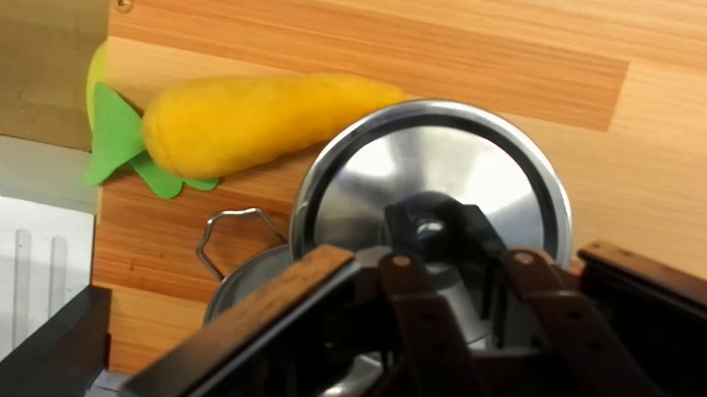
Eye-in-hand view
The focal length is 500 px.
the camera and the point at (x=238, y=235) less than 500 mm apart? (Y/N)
Y
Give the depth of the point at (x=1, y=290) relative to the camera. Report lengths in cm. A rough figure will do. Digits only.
26
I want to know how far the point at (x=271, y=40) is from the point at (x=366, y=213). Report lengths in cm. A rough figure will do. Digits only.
10
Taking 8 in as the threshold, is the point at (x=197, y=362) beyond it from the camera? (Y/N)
N
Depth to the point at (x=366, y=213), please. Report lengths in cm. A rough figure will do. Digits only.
18
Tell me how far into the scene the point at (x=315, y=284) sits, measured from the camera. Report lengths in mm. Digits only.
114
